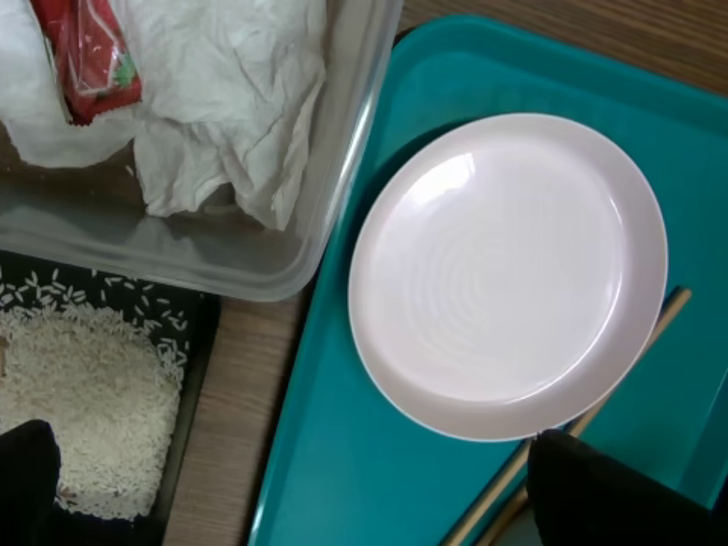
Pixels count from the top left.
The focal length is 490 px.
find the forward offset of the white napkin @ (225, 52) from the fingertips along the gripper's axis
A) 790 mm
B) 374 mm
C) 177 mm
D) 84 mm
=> C
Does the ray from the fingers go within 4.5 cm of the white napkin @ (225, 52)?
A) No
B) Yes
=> A
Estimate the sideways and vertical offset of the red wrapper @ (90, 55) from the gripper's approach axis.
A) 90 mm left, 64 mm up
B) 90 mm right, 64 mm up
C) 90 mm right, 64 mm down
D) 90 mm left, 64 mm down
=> A
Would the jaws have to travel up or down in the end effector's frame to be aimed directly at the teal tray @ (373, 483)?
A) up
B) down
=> B
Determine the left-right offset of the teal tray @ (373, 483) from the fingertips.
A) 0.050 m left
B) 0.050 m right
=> B
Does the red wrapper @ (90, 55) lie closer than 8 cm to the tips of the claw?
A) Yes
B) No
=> B
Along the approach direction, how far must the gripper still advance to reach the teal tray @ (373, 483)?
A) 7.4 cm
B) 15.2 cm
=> B
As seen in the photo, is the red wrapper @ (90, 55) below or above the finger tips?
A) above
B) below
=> A
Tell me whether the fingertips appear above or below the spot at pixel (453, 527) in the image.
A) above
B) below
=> A
